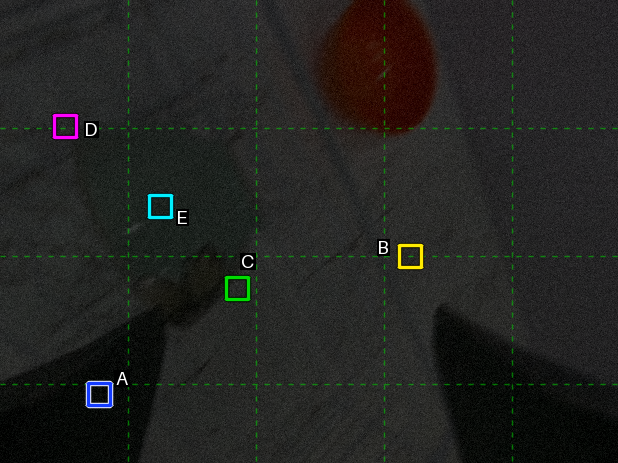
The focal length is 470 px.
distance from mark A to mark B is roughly 423 mm
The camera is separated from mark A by 98 mm.
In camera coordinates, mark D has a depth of 300 mm.
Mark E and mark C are 170 mm apart.
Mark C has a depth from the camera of 377 mm.
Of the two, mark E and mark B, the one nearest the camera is mark E.
